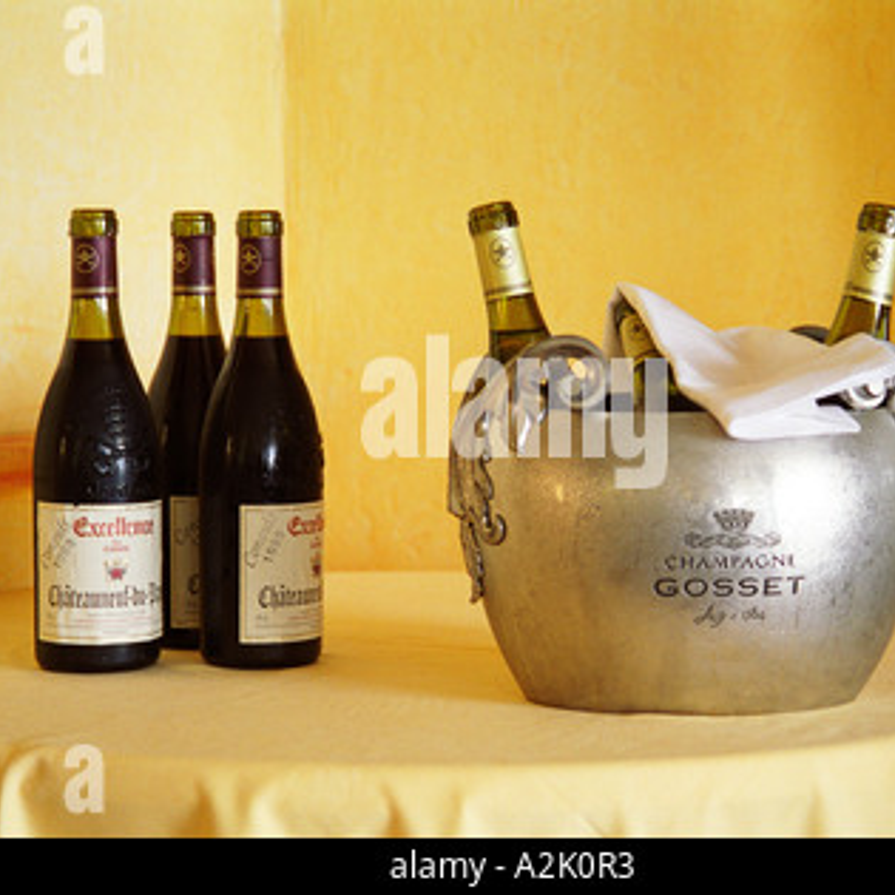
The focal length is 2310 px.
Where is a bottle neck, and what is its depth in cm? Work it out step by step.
Pixel: (507, 294)
Edge pixels: (498, 228), (518, 350)
Size in pixels = √((518 - 498)² + (350 - 228)²) = 124 px
Real size ≈ 7.8 cm
Depth = focal length · real size / size in pixels = 2310 · 7.8 / 124 = 145.3 cm
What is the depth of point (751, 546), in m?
1.374
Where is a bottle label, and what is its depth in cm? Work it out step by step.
Pixel: (98, 572)
Edge pixels: (98, 507), (98, 643)
Size in pixels = 643 - 507 = 136 px
Real size ≈ 9.1 cm
Depth = focal length · real size / size in pixels = 2310 · 9.1 / 136 = 154.6 cm
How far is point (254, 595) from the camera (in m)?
1.564
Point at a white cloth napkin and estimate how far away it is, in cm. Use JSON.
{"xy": [757, 370], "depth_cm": 146.2}
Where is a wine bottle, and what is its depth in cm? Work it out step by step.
Pixel: (95, 478)
Edge pixels: (95, 211), (100, 666)
Size in pixels = √((100 - 95)² + (666 - 211)²) = 455 px
Real size ≈ 30.6 cm
Depth = focal length · real size / size in pixels = 2310 · 30.6 / 455 = 155.4 cm
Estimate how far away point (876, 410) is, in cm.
142.2
